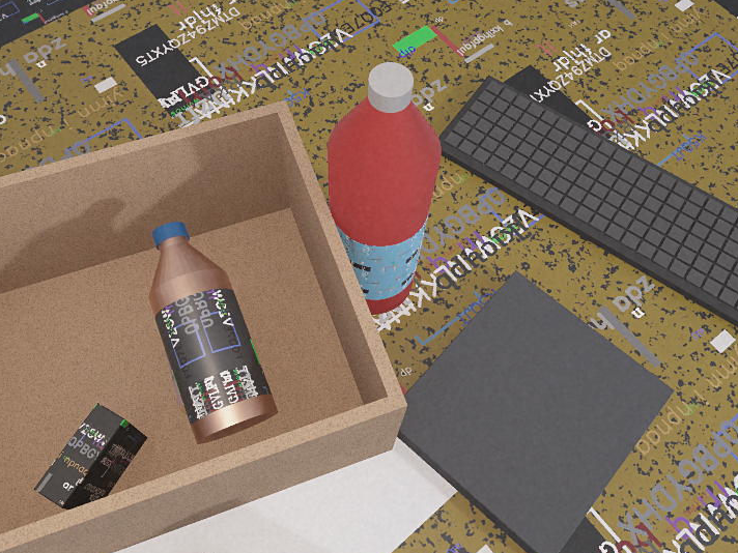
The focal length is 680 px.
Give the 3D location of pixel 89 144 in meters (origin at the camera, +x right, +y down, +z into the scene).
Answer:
(-0.328, -0.155, 0.794)

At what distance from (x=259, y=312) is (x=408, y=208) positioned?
0.815ft

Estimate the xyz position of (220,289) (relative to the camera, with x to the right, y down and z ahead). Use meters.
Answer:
(-0.124, 0.011, 0.564)

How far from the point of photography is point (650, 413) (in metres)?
0.65

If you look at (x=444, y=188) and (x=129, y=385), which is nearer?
(x=129, y=385)

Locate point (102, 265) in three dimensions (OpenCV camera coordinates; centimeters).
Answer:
(-28.6, -1.2, 72.5)

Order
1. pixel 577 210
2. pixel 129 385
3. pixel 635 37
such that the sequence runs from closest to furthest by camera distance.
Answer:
pixel 129 385, pixel 577 210, pixel 635 37

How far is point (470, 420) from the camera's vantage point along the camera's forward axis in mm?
642

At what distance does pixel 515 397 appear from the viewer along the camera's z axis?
0.65 m

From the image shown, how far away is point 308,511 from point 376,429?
14.5 cm

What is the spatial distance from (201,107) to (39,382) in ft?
1.21

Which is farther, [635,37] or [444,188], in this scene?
[635,37]

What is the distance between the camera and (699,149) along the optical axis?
2.695 feet

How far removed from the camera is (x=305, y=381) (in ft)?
2.23

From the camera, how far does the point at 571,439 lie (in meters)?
0.64

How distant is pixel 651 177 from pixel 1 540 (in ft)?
2.35

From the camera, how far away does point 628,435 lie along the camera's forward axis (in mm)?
642

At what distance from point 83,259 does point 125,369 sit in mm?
127

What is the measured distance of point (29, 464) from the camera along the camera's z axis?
63.5cm

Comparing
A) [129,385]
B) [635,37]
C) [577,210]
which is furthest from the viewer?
[635,37]

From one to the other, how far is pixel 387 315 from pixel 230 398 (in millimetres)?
232

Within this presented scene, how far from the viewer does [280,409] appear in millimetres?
666
